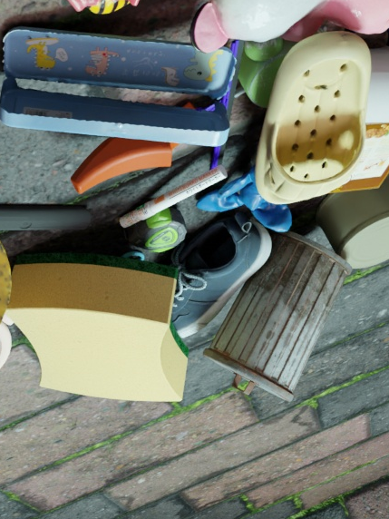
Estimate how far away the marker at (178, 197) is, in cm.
97.0
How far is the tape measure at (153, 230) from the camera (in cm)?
101.8
